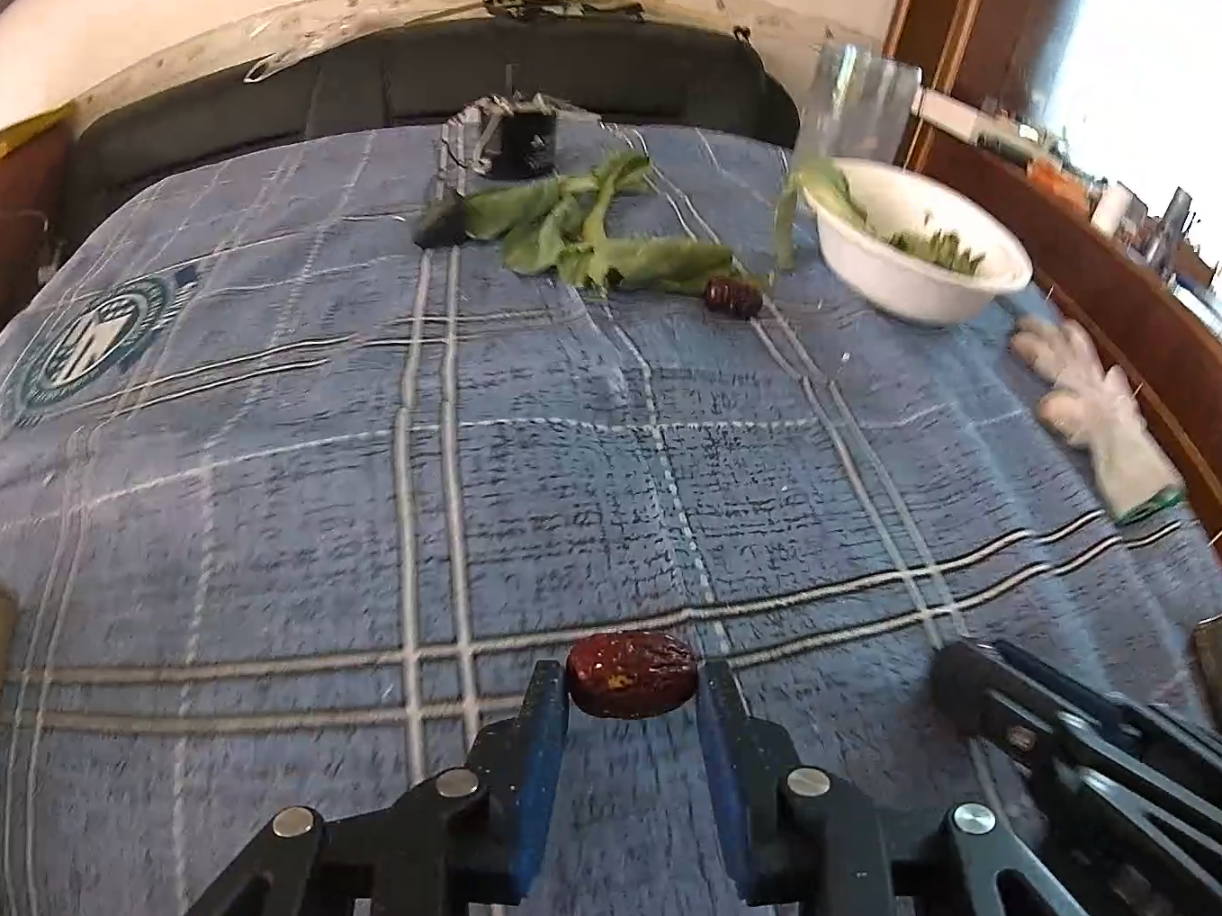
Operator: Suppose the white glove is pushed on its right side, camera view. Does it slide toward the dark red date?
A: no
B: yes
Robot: B
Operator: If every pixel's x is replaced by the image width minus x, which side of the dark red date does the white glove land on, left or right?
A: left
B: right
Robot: A
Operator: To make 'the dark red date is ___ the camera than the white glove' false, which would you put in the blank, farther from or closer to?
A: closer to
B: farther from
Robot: B
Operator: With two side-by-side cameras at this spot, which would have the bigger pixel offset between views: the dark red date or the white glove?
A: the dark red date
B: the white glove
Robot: A
